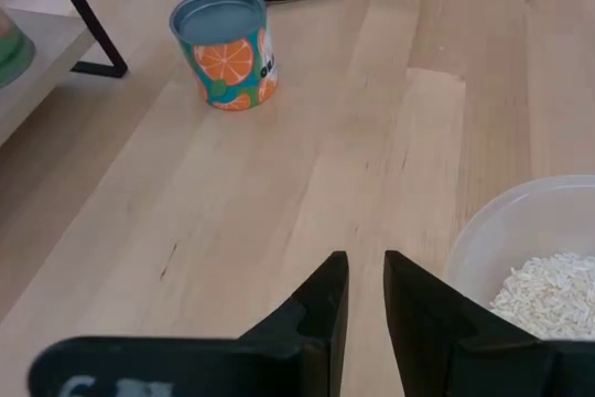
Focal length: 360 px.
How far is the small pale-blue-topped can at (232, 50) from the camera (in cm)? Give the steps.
Real size ≈ 5.6 cm
Opposite edges: (188, 59), (270, 44)
Apparent size = √((270 − 188)² + (59 − 44)²) = 83 px
Distance = focal length × real size ÷ apparent size = 360 × 5.6 ÷ 83 = 24.3 cm
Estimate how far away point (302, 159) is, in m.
0.244
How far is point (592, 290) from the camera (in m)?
0.181
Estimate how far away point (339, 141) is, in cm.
25.2
